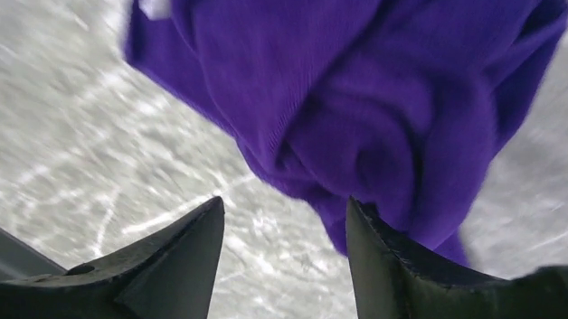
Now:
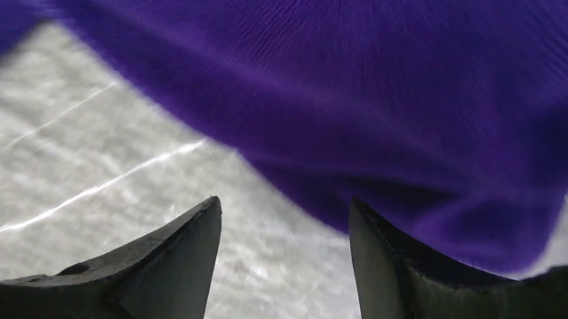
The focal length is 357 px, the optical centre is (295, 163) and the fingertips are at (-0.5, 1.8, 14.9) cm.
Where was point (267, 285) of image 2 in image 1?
[325, 276]
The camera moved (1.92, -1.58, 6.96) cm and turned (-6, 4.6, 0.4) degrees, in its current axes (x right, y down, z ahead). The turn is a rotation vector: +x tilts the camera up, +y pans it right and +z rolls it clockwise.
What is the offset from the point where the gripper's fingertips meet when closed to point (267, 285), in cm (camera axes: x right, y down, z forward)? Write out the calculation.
In image 1: (325, 276)
Lens distortion: small
Corrected for the turn = (325, 276) rotated by (6, -4.6, -0.4) degrees = (296, 236)
Shift in y = 236 - 285 = -49 px
Pixels from centre = 236 - 163 = 73 px
Depth = (focal length · move down - pixels from centre · move ahead) / shift = (357 · (-1.58) - 73 · 6.96) / (-49) = (-564.06 - 508.08) / (-49) = -1072.14 / (-49) = 21.9 cm
Right of the camera = (x - centre x) · depth / focal length = (267 - 295) · 21.9 / 357 = -1.7 cm
Down from the camera = (y - centre y) · depth / focal length = (285 - 163) · 21.9 / 357 = 7.5 cm
Offset = (right, down, depth) - fingertips = (-1.7, 7.5, 21.9) - (-0.5, 1.8, 14.9) = (-1.2, 5.7, 7.0) cm
Is that point where the fingertips would close? no
